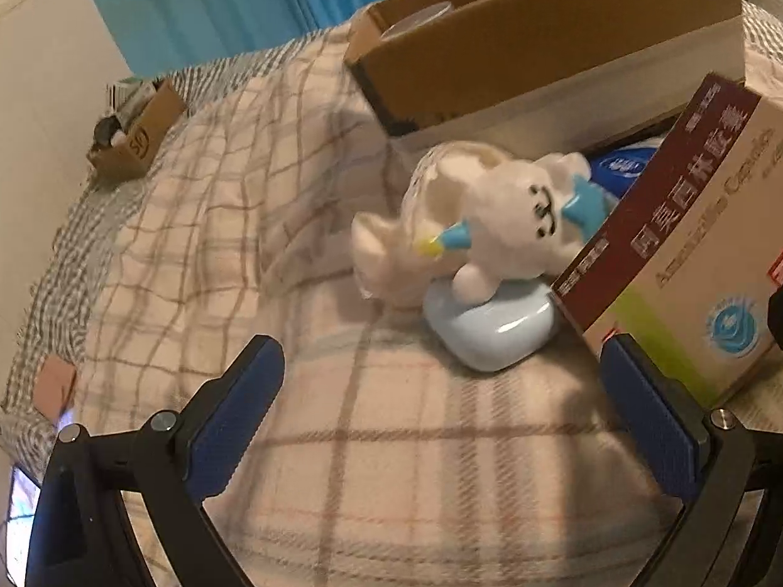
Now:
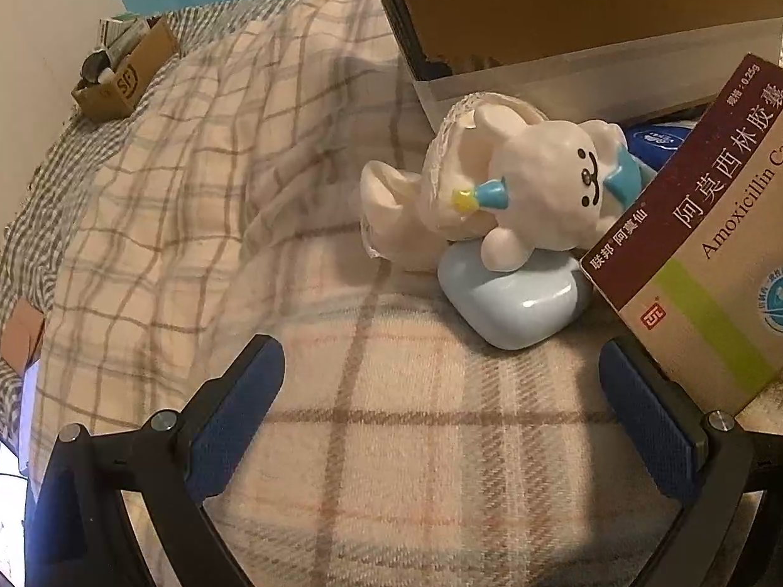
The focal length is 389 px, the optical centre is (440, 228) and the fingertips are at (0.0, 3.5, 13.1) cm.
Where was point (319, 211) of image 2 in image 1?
[321, 260]
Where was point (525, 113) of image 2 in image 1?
[486, 157]
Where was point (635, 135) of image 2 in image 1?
[601, 163]
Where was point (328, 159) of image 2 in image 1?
[330, 210]
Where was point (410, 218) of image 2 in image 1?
[393, 262]
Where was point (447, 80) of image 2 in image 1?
[415, 134]
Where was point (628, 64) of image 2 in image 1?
[586, 92]
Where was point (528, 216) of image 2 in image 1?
[491, 252]
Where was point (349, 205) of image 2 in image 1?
[346, 252]
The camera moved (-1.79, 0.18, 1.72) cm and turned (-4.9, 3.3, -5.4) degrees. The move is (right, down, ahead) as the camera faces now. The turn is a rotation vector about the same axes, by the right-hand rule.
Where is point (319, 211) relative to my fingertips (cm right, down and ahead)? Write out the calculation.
Match in image 1: (321, 260)
Lens distortion: small
Without the rotation = (321, 260) rotated by (4.9, -3.3, 5.4) degrees = (295, 214)
Parallax in x = 295 − 319 = -24 px
Pixels from centre = 295 − 440 = -145 px
Depth = (focal length × move right − pixels from centre × move ahead) ÷ parallax = (389 × (-1.79) − (-145) × 1.72) ÷ (-24) = (-696.31 − (-249.4)) ÷ (-24) = -446.91 ÷ (-24) = 18.6 cm
Right of the camera ≈ -6.0 cm
Down from the camera ≈ -0.8 cm
From the fingertips = (right, down, depth) − fingertips = (-6.0, -0.8, 18.6) − (0.0, 3.5, 13.1) = (-6.0, -4.3, 5.5) cm
Between the fingers? no
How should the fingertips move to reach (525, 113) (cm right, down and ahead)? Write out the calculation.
Match in image 1: (486, 157)
Lens distortion: small
Without the rotation = (486, 157) rotated by (4.9, -3.3, 5.4) degrees = (472, 126)
Parallax in x = 472 − 525 = -53 px
Pixels from centre = 472 − 440 = 32 px
Depth = (focal length × move right − pixels from centre × move ahead) ÷ parallax = (389 × (-1.79) − 32 × 1.72) ÷ (-53) = (-696.31 − 55.04) ÷ (-53) = -751.35 ÷ (-53) = 14.2 cm
Right of the camera ≈ 3.3 cm
Down from the camera ≈ -4.4 cm
From the fingertips = (right, down, depth) − fingertips = (3.3, -4.4, 14.2) − (0.0, 3.5, 13.1) = (3.3, -7.9, 1.1) cm
Between the fingers? no
